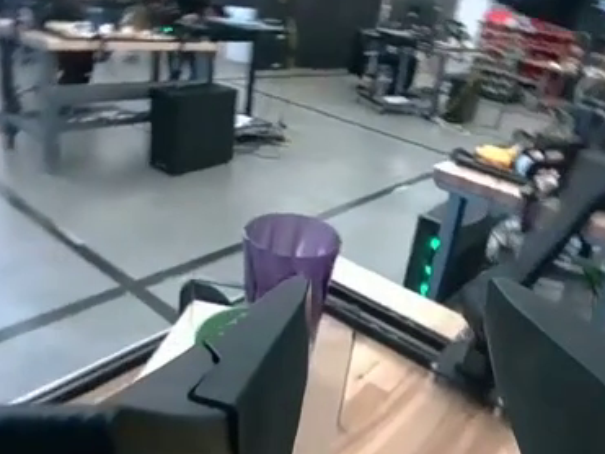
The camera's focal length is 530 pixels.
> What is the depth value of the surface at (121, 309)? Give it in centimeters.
From the lens, the surface at (121, 309) is about 230 cm away.
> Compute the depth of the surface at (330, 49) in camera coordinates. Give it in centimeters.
The depth of the surface at (330, 49) is 572 cm.
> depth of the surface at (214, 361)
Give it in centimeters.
The camera is separated from the surface at (214, 361) by 7 cm.
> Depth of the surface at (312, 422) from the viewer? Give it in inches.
From where the picture was taken, the surface at (312, 422) is about 19 in away.
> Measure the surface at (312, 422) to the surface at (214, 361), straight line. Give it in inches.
The actual distance between the surface at (312, 422) and the surface at (214, 361) is close to 18 in.
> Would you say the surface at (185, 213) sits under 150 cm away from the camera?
nope
